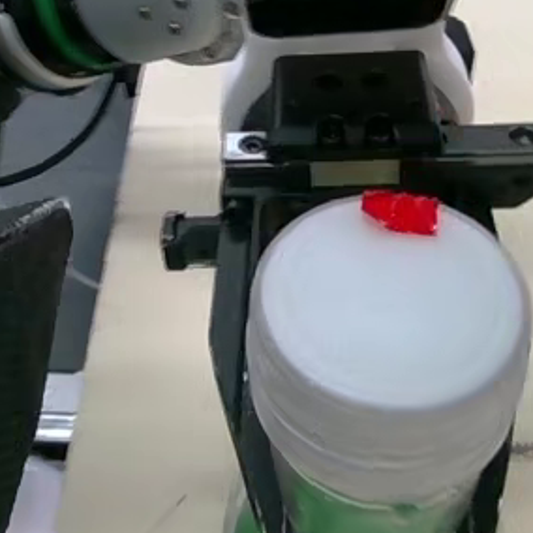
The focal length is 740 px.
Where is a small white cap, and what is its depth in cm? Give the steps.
Position in the image: (389, 338)
Edge pixels: (248, 338), (527, 367)
Size in the image = √((527 - 248)² + (367 - 338)²) = 281 px
True size ≈ 3.4 cm
Distance from the camera = focal length · true size / size in the image = 740 · 3.4 / 281 = 9.0 cm
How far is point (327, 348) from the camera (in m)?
0.088
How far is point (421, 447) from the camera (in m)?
0.087
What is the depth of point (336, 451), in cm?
9.0
